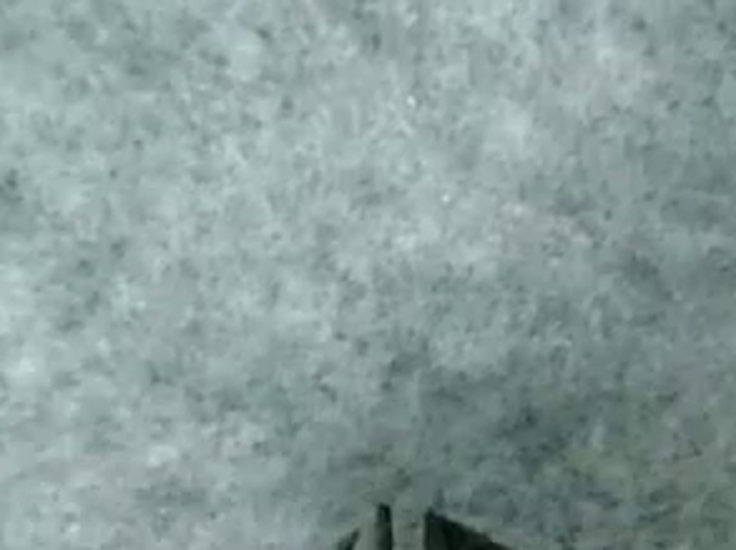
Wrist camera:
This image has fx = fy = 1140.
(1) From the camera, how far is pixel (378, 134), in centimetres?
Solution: about 13.2 centimetres
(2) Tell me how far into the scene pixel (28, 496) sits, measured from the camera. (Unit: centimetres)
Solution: about 14.0 centimetres
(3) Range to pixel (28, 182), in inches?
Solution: about 5.2 inches
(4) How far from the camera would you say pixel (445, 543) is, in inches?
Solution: about 4.9 inches
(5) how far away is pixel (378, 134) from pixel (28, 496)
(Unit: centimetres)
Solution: about 5.9 centimetres
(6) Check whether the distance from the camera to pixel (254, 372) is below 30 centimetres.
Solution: yep
